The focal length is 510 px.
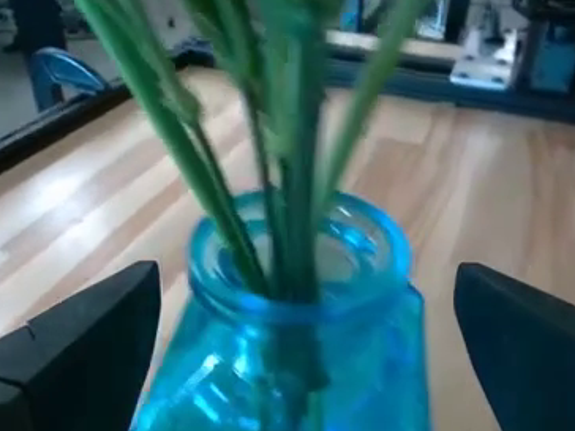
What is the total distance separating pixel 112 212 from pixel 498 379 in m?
0.291

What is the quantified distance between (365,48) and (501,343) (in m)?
0.538

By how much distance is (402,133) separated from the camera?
435 millimetres

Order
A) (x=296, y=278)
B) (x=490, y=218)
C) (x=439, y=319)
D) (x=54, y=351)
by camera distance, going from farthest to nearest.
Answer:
(x=490, y=218)
(x=439, y=319)
(x=296, y=278)
(x=54, y=351)

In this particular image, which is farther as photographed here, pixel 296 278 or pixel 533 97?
pixel 533 97

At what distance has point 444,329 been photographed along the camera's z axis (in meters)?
0.257

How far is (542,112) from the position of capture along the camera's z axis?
454 mm

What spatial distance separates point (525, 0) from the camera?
0.423 m

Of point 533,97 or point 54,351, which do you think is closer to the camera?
point 54,351

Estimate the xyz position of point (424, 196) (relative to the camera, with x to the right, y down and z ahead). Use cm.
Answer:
(9.4, -1.3, 35.6)

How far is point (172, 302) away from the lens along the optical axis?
0.886 ft

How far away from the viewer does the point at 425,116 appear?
46.5 centimetres

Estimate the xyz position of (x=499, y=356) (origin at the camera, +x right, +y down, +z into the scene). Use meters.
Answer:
(0.038, 0.025, 0.093)

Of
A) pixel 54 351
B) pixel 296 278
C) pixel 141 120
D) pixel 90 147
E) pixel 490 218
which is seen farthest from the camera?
pixel 141 120

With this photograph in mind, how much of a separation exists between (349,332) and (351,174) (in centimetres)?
28.9

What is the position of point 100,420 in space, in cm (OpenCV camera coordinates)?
(-2.9, 3.1, 7.7)

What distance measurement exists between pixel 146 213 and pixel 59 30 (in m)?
3.138

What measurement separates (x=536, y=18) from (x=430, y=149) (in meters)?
0.143

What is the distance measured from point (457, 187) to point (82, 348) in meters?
0.333

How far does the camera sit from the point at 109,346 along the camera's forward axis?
8.0 cm

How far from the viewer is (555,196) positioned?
0.357m

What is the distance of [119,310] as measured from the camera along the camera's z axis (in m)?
0.082

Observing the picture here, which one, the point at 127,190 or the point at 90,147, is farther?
the point at 90,147
